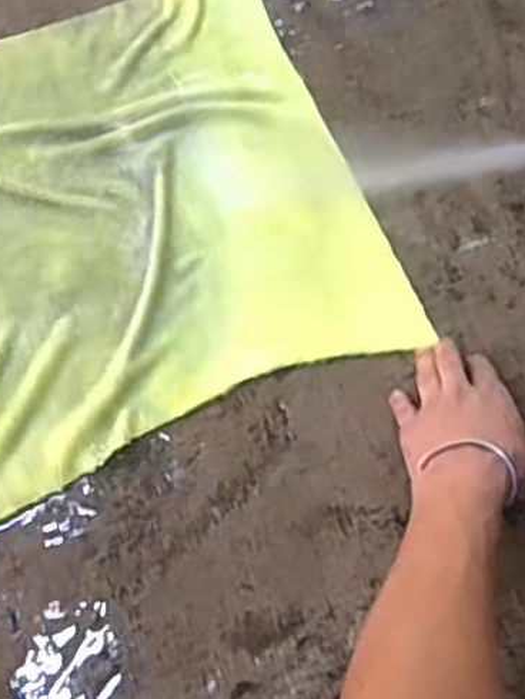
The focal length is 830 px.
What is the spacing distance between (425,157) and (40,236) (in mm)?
326

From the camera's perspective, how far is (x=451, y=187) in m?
0.692

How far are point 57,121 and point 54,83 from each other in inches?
1.61

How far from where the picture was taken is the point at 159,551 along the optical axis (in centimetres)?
60.8

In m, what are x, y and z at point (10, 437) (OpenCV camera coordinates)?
(-0.190, 0.066, 0.615)

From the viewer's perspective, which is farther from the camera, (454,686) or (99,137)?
(99,137)

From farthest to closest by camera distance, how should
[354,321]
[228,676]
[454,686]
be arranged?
[354,321] > [228,676] > [454,686]

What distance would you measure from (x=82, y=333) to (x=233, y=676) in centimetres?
27.4

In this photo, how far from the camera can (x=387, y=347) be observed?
2.134 ft

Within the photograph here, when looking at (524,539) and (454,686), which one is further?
(524,539)

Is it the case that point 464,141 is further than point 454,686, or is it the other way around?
point 464,141

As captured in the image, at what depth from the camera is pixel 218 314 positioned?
0.649 meters

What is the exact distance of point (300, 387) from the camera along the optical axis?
0.642 m

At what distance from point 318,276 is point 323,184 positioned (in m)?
0.078

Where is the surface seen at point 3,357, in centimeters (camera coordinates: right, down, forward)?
(-20.1, 0.6, 62.9)

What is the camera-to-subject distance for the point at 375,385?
0.644 metres

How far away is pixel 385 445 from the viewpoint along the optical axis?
632 mm

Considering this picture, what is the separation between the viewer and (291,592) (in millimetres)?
606

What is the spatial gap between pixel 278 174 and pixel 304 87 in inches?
3.52

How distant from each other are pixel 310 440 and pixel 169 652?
183mm

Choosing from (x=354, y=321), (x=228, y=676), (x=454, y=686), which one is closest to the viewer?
(x=454, y=686)

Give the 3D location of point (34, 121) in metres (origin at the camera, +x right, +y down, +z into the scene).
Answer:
(-0.191, -0.191, 0.672)

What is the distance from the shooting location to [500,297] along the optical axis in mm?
670
